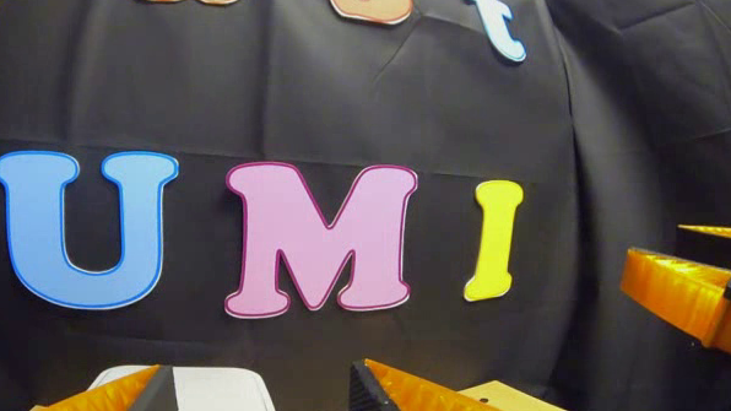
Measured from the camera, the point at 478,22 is 849 millimeters away.
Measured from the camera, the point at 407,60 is 761 millimeters away.
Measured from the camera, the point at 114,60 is 522 millimeters away.
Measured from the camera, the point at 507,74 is 872 millimeters away.
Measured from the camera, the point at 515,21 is 902 millimeters away.
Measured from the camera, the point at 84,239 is 522 millimeters away.
